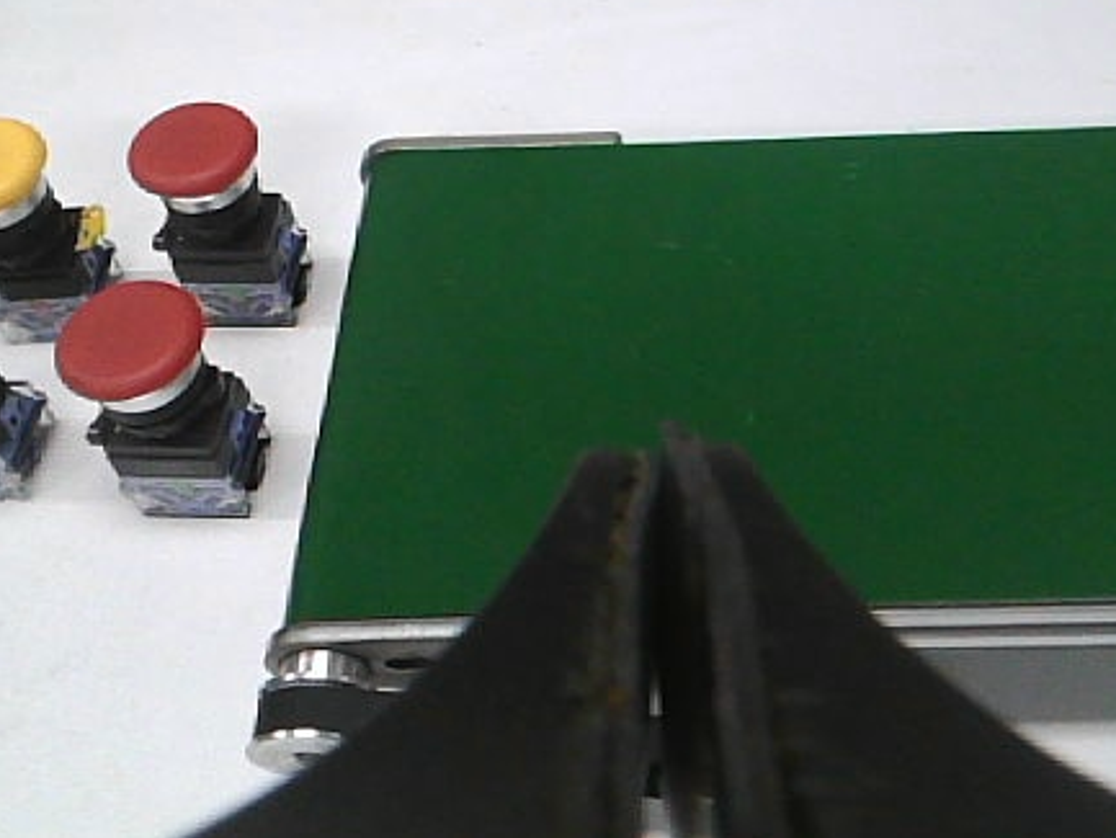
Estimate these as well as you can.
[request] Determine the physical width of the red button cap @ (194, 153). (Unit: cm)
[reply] 3.7
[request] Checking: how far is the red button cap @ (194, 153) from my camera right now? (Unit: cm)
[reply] 37.8
